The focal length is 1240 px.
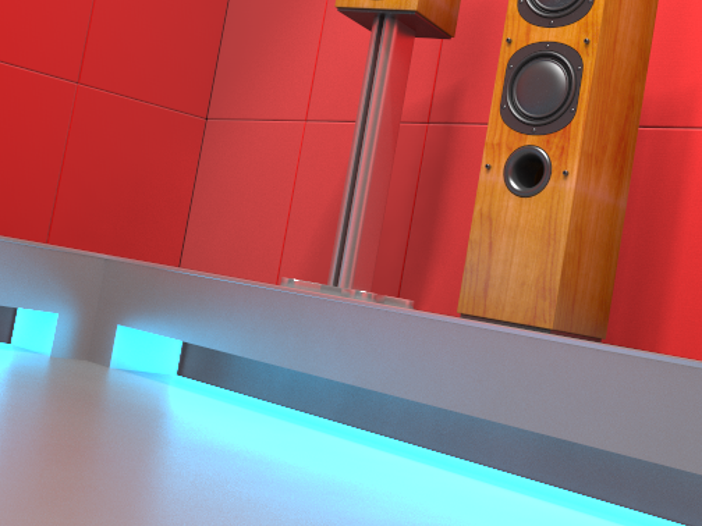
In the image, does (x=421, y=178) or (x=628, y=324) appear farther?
(x=421, y=178)

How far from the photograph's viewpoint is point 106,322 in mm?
2857

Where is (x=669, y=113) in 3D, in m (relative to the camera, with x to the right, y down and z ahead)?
(0.71, -0.34, 2.79)

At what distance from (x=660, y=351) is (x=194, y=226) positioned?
5.78ft

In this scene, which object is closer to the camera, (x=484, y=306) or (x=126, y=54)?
(x=484, y=306)

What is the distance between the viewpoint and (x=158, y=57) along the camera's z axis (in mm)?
3881

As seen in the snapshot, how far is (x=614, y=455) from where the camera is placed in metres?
2.08

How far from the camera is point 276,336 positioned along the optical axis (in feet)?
7.94

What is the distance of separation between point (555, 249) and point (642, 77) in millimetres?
433

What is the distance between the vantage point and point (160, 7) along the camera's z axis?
3869 mm

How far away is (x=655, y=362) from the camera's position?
1.82 m

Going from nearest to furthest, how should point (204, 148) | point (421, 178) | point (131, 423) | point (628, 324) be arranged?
point (131, 423), point (628, 324), point (421, 178), point (204, 148)

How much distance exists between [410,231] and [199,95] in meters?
1.07

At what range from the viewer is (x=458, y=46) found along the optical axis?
3272 mm

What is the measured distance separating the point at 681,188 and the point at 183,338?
1132mm

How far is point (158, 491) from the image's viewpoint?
1.40 metres

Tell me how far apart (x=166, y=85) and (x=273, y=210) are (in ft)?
1.90

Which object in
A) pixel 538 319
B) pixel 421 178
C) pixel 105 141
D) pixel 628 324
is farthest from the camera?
pixel 105 141

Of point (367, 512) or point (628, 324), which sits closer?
point (367, 512)

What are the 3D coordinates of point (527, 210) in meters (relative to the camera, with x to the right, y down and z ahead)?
(0.33, -0.10, 2.33)

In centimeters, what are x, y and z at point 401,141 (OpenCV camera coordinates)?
(14, -33, 337)

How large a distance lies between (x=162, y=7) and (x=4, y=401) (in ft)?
7.25

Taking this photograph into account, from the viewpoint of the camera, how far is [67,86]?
3.67 metres
